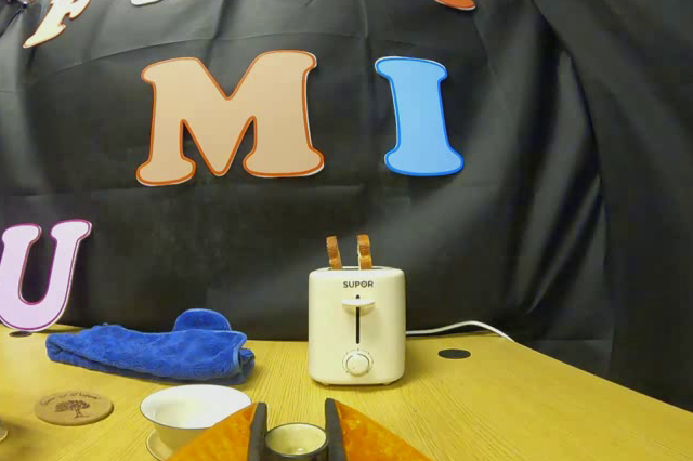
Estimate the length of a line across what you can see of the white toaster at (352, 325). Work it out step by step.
Actual size: about 12.5 cm
Edge pixels: (308, 325), (404, 325)
Apparent size = 404 - 308 = 96 px
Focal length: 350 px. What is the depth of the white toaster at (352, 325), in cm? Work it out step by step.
Distance = focal length * actual size / apparent size = 350 * 12.5 / 96 = 45.6 cm
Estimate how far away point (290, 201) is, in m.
0.673
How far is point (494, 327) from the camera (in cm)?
63.8
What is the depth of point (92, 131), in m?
0.667
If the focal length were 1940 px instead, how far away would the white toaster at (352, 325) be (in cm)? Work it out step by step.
Distance = focal length * actual size / apparent size = 1940 * 12.5 / 96 = 252.6 cm
